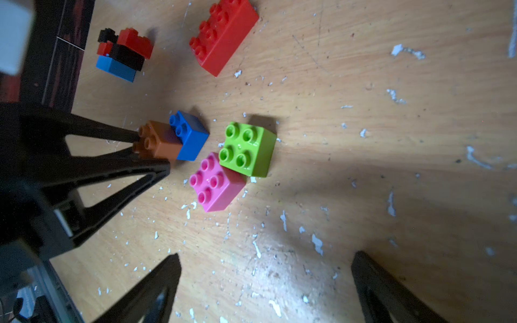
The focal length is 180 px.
Only counting the approach direction, the pink brick @ (216, 182) is forward of the fingertip plane by 4.9 centimetres.
In this image, the pink brick @ (216, 182) sits on the gripper's left.
In the end effector frame, the vertical misalignment between the approach axis and the pink brick @ (216, 182) is 1.5 centimetres up.
